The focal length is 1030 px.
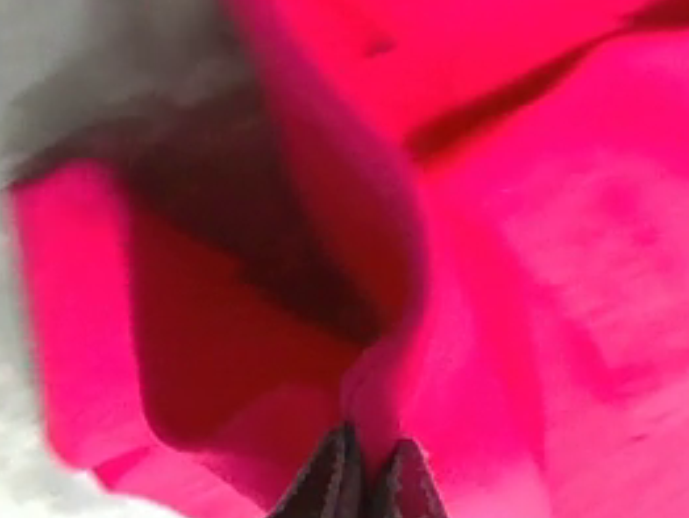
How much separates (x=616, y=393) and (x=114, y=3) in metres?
0.202

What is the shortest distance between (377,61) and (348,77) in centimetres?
1.2

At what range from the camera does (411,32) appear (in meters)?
0.192

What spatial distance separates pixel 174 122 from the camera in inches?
8.15

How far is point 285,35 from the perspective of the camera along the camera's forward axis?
0.168 metres

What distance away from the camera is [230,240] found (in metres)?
0.239

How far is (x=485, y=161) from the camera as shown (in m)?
0.217

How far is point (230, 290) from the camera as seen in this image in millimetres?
234

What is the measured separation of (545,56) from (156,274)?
0.094m

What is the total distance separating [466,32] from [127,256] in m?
0.085

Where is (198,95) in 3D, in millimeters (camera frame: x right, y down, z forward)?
(-28, -31, 204)

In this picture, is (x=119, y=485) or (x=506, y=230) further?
(x=119, y=485)

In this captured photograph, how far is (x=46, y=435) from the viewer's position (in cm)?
28.1

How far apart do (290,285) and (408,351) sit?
10.7 centimetres

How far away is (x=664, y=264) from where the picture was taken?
26.7 centimetres

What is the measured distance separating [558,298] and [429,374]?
134mm

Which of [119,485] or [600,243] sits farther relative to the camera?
[119,485]

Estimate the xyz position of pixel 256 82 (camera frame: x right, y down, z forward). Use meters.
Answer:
(-0.017, -0.034, 0.205)

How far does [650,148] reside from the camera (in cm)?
22.8

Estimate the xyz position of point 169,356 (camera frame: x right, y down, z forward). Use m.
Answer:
(-0.036, 0.021, 0.219)
